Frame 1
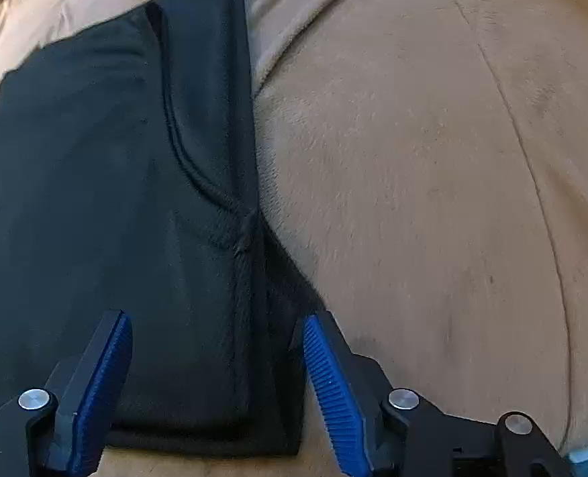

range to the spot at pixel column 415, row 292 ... 13.9 cm
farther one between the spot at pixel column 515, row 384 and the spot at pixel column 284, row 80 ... the spot at pixel column 284, row 80
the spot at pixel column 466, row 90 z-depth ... 16.2 cm
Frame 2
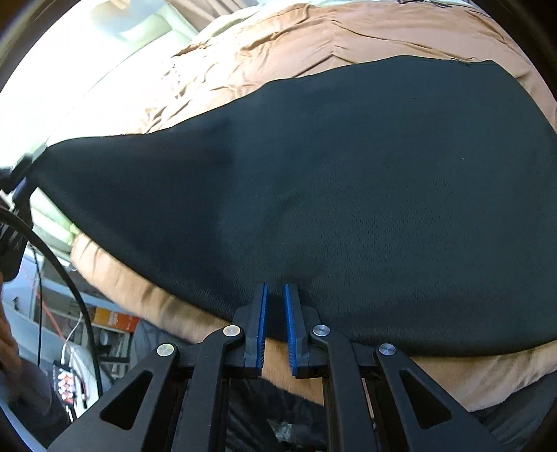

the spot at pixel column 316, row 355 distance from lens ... 7.0 cm
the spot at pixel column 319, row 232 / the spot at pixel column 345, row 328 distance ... 6.2 cm
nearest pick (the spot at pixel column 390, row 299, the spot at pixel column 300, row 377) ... the spot at pixel column 300, row 377
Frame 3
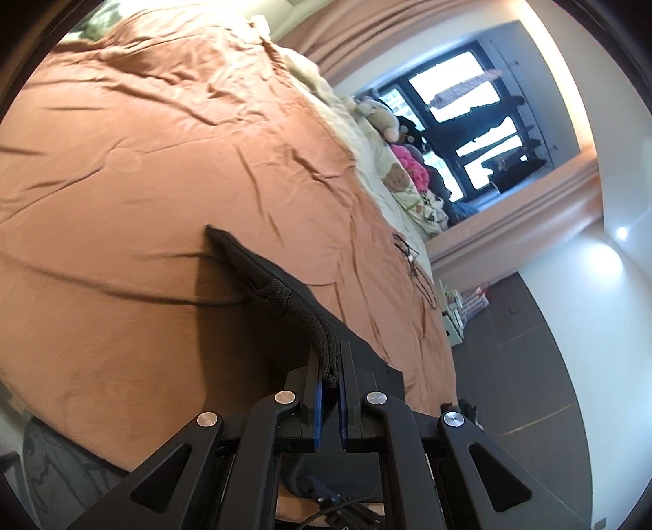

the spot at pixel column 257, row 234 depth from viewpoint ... 39.1 cm
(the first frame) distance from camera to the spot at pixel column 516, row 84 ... 15.5 cm
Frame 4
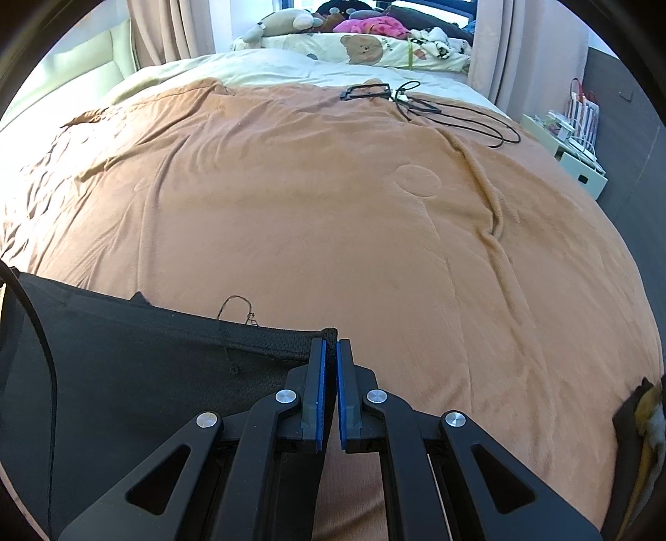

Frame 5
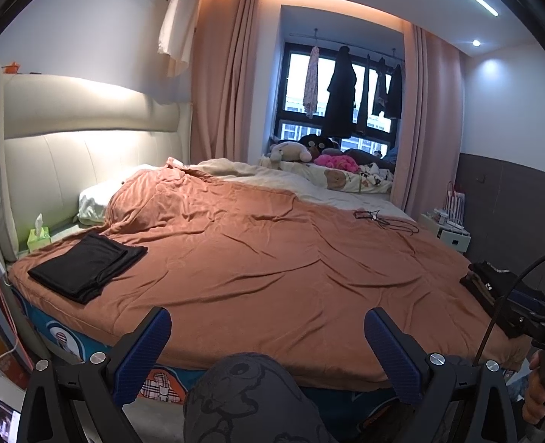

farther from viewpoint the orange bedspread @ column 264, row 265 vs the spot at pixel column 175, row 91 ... the spot at pixel column 175, row 91
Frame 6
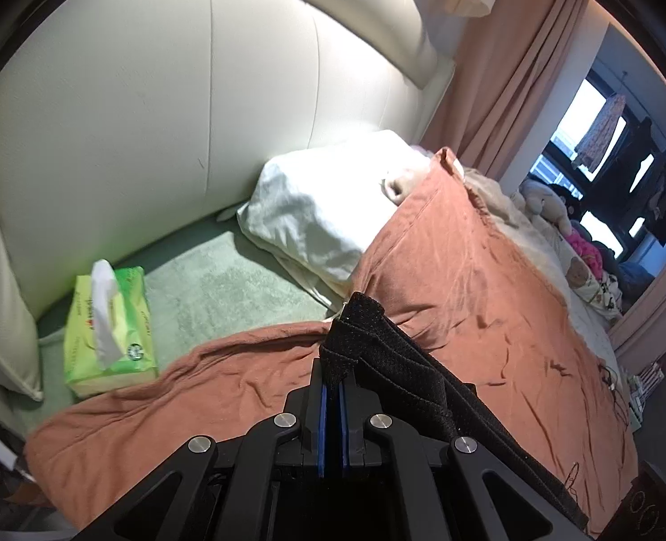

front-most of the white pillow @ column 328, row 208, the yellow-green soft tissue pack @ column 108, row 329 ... the yellow-green soft tissue pack
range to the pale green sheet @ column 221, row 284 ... 34.5 cm
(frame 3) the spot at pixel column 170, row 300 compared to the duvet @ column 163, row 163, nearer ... the spot at pixel column 170, row 300
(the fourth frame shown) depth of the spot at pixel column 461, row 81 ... 93.8 cm
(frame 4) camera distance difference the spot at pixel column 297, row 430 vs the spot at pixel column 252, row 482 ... 2.2 cm
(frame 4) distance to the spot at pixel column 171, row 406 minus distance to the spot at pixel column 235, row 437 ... 7.4 cm
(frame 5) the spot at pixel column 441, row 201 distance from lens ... 176.6 cm
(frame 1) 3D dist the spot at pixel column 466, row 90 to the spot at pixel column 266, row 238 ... 10.3 cm
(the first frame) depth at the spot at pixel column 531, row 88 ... 15.2 cm
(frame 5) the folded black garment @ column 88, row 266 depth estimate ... 45.8 cm
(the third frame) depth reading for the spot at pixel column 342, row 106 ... 111.7 cm
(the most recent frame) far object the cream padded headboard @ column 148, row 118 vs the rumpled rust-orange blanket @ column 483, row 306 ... the rumpled rust-orange blanket
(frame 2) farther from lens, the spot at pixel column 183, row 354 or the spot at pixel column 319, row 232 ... the spot at pixel column 319, row 232
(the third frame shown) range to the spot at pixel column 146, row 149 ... 25.6 cm
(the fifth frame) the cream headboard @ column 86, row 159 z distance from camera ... 74.0 cm
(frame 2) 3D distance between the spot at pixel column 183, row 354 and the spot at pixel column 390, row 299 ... 10.7 cm
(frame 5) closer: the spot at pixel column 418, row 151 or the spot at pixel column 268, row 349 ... the spot at pixel column 268, row 349
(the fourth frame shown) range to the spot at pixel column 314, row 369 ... 9.2 cm
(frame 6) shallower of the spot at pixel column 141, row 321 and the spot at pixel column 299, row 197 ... the spot at pixel column 141, row 321
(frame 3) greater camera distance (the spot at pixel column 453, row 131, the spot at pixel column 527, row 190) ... the spot at pixel column 453, row 131
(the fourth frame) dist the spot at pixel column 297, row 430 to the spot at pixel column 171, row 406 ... 12.4 cm
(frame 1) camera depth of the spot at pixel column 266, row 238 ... 16.5 cm
